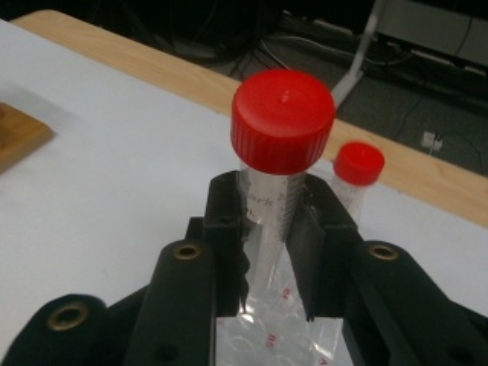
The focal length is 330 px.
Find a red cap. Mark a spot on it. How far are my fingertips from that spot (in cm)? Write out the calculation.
Where the fingertips would meet: at (259, 202), depth ≈ 11.2 cm
Red cap: at (284, 102), depth ≈ 5.3 cm
Ahead = object depth - fingertip depth = 5.3 - 11.2 = -5.9 cm
Right of the fingertips ≈ -0.1 cm
Down from the fingertips ≈ -1.9 cm
Straight-line distance = √(ahead² + right² + down²) = √((-5.9)² + (-0.1)² + (-1.9)²) = 6.2 cm
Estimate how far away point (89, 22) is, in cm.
138.0
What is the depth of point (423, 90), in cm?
160.0
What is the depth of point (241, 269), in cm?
8.2
